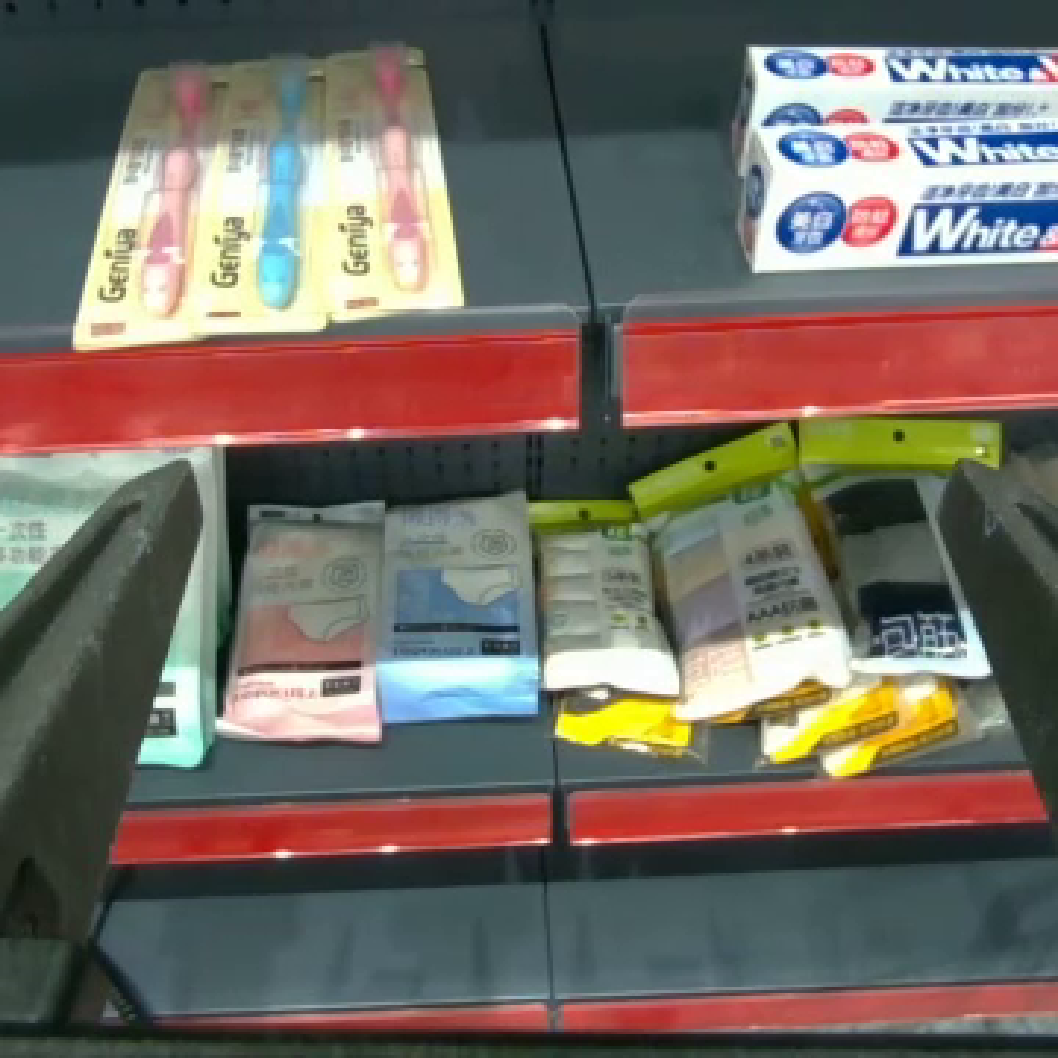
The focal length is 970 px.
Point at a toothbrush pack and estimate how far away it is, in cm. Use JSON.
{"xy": [392, 274], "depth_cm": 37.8}
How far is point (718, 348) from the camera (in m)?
0.361
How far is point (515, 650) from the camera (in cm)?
69.2
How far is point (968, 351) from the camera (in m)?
0.369
